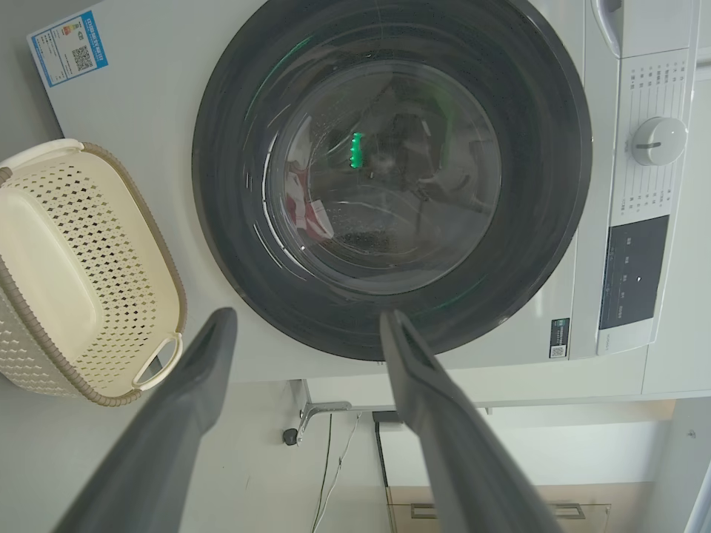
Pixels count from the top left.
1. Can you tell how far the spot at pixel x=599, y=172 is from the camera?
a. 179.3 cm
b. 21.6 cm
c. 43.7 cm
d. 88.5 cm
c
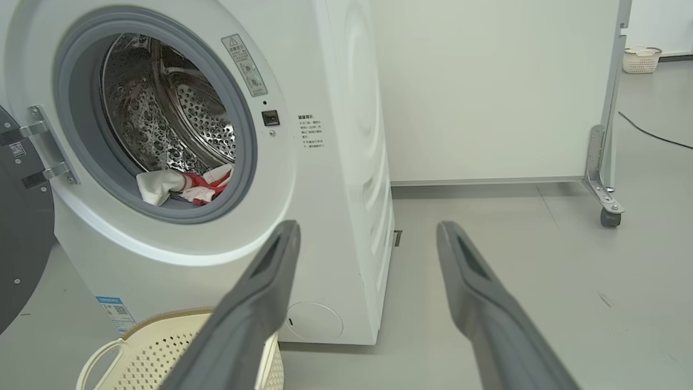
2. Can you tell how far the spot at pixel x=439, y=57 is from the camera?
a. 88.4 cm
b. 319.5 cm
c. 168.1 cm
a
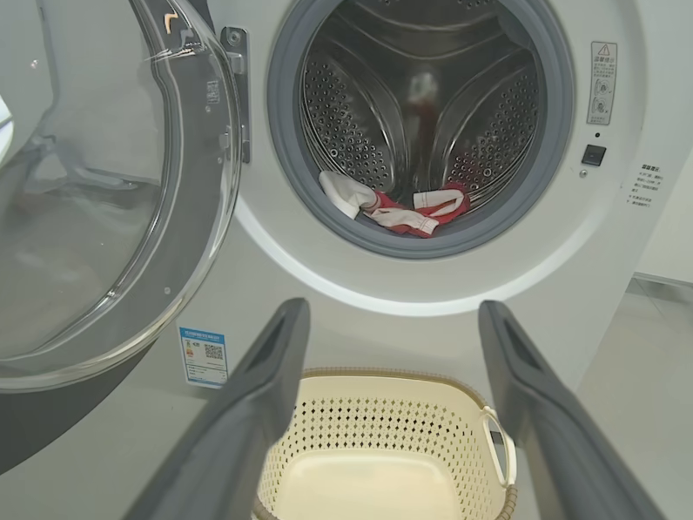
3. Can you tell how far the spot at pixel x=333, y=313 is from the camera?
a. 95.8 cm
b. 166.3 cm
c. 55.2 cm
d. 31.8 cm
c
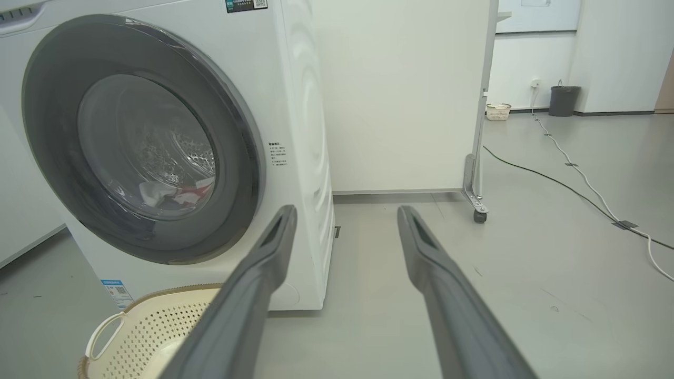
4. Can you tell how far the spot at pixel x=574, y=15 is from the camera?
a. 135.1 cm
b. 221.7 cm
b
